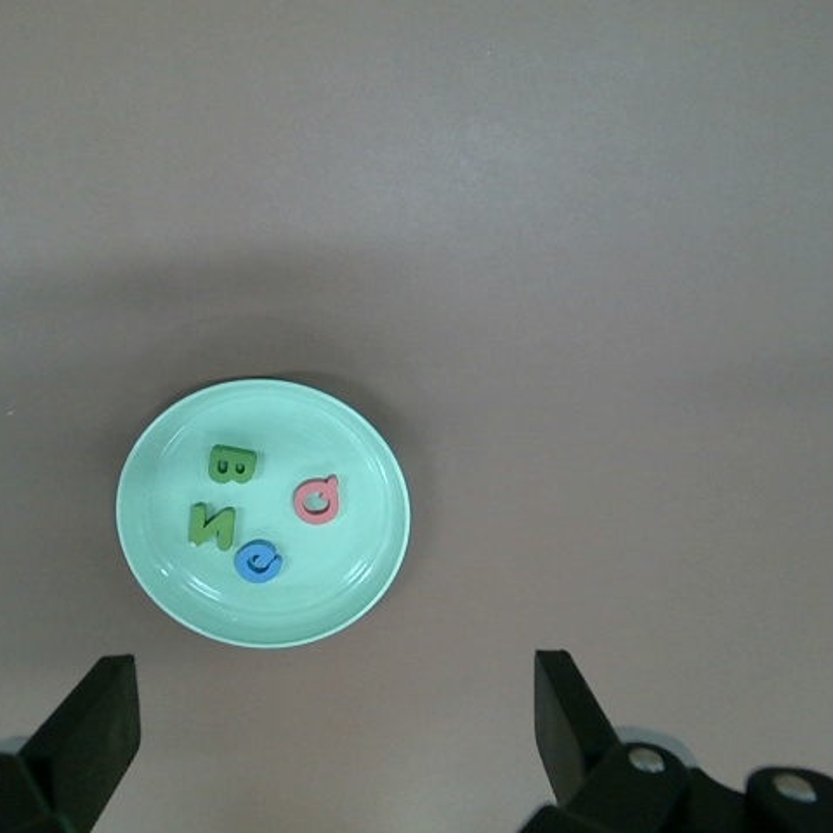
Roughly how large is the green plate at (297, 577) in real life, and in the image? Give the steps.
Physical size: about 19.7 cm
Edge pixels: (117, 514), (408, 514)
Size in the image = 408 - 117 = 291 px
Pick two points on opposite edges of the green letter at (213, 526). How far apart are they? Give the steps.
Physical size: about 3.0 cm
Edge pixels: (189, 523), (232, 529)
Size in the image = sqrt((232 - 189)^2 + (529 - 523)^2) = 43 px
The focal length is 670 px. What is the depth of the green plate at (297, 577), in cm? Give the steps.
Distance from the camera = focal length * physical size / size in the image = 670 * 19.7 / 291 = 45.4 cm
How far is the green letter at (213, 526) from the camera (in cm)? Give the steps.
Distance from the camera = focal length * physical size / size in the image = 670 * 3.0 / 43 = 46.7 cm
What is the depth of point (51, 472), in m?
0.465
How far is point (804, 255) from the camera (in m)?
0.445
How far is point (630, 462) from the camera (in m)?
0.480
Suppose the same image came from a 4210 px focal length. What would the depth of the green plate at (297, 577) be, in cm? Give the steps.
Distance from the camera = focal length * physical size / size in the image = 4210 * 19.7 / 291 = 285.0 cm
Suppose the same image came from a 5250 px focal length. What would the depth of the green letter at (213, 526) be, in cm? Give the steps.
Distance from the camera = focal length * physical size / size in the image = 5250 * 3.0 / 43 = 366.3 cm
